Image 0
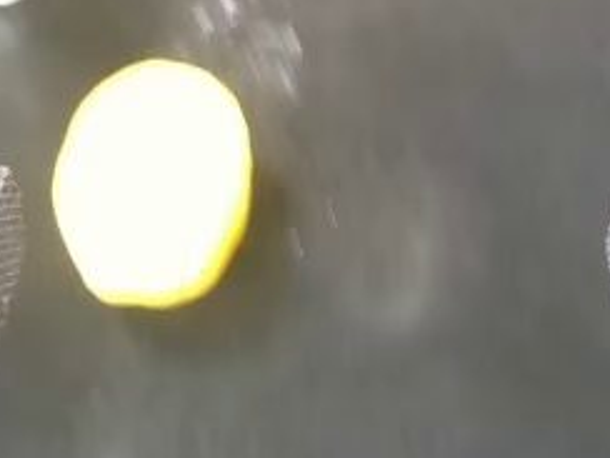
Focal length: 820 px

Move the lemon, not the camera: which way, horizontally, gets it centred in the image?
right

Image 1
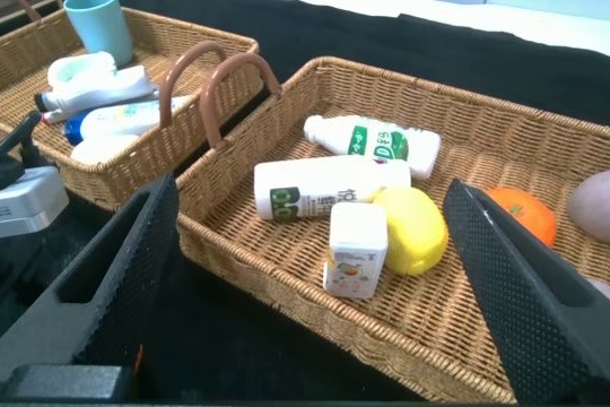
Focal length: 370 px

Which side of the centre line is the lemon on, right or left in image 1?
right

